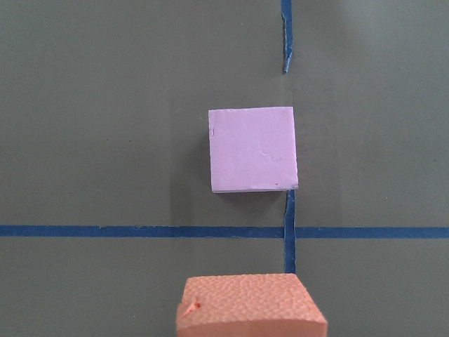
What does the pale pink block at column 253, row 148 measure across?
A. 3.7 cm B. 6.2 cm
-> B
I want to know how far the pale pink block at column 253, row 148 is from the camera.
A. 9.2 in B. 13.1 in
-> A
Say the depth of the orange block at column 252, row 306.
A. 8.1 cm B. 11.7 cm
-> B
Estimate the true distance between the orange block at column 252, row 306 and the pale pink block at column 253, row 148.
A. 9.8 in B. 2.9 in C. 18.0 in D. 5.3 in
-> D
